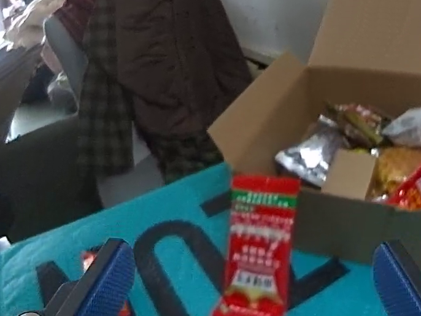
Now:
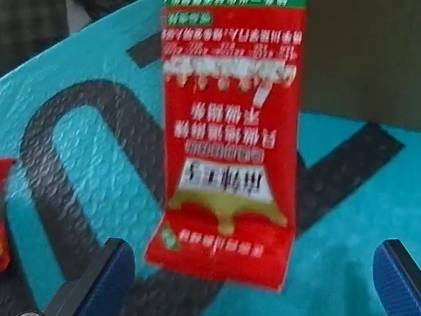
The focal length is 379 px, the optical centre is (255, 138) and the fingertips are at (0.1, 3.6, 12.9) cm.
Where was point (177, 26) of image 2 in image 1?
[238, 210]
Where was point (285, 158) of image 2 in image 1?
[284, 273]
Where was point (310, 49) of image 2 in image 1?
[298, 226]
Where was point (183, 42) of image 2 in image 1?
[241, 218]
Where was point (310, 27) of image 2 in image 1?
[300, 213]
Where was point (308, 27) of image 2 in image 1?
[297, 217]
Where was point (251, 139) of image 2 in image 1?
[268, 263]
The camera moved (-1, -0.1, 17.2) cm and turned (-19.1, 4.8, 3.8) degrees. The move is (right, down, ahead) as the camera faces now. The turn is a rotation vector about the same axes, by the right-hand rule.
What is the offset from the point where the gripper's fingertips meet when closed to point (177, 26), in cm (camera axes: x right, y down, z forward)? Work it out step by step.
Match in image 1: (238, 210)
Lens distortion: too large to triangulate
Depth ≈ 13.4 cm
Right of the camera ≈ -2.9 cm
Down from the camera ≈ -4.2 cm
Offset = (right, down, depth) − fingertips = (-2.9, -4.2, 13.4) − (0.1, 3.6, 12.9) = (-3.0, -7.8, 0.5) cm
Would the fingertips close on that exact spot? no
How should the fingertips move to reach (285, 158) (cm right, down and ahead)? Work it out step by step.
Match in image 1: (284, 273)
Lens distortion: too large to triangulate
Depth ≈ 13.9 cm
Right of the camera = (x − centre x) × depth ÷ focal length = (285 − 255) × 13.9 ÷ 379 = 1.1 cm
Down from the camera = (y − centre y) × depth ÷ focal length = (158 − 138) × 13.9 ÷ 379 = 0.7 cm
Offset = (right, down, depth) − fingertips = (1.1, 0.7, 13.9) − (0.1, 3.6, 12.9) = (1.0, -2.9, 1.0) cm
Would the fingertips close on that exact spot? no
